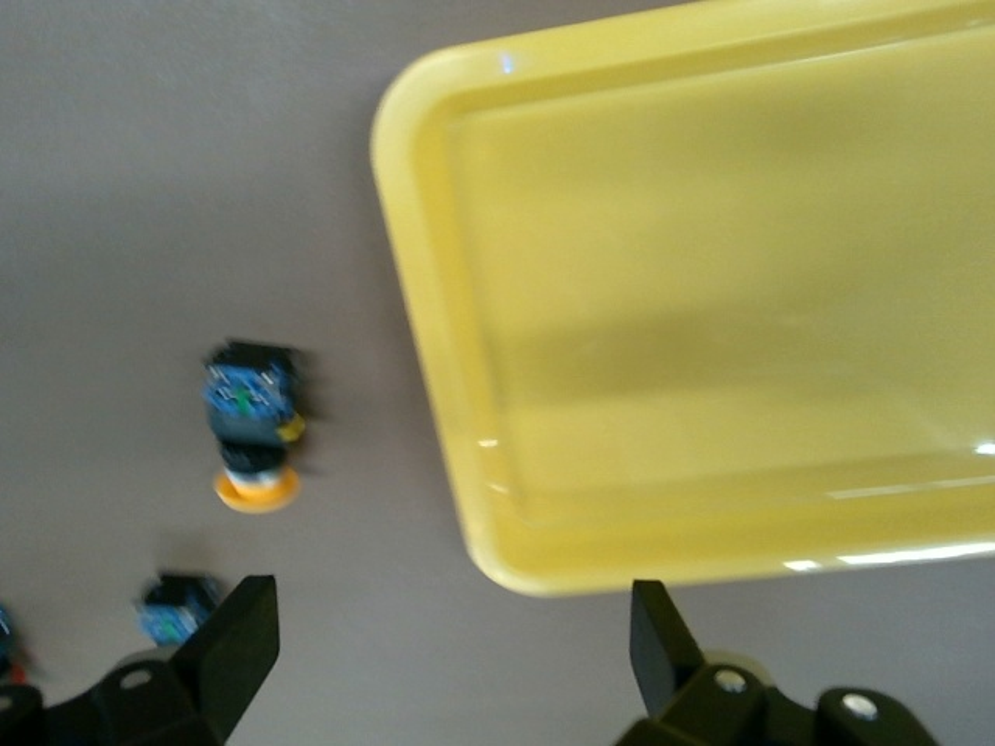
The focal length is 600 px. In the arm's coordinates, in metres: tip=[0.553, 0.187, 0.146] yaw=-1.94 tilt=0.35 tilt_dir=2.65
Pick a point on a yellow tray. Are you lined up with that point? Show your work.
Yellow tray: at (692, 232)
Where the gripper would land: (487, 369)
Gap right in the image ≈ 0.090 m
Gap up in the image ≈ 0.065 m
Image right, in the arm's axes = (cos(yaw), sin(yaw)) = (cos(-1.94), sin(-1.94)) = (-0.361, -0.933)
Image up, in the arm's axes = (-sin(yaw), cos(yaw)) = (0.933, -0.361)
Move = gap right × image right + gap up × image up = 0.090 × (-0.361, -0.933) + 0.065 × (0.933, -0.361) = (0.028, -0.107) m
Goal = tip + move = (0.553, 0.187) + (0.028, -0.107) = (0.581, 0.080) m
Distance to move = √(0.028² + (-0.107)²) = 0.111 m
Lined up (within 0.02 m)? 0.111 ≥ 0.02, so no
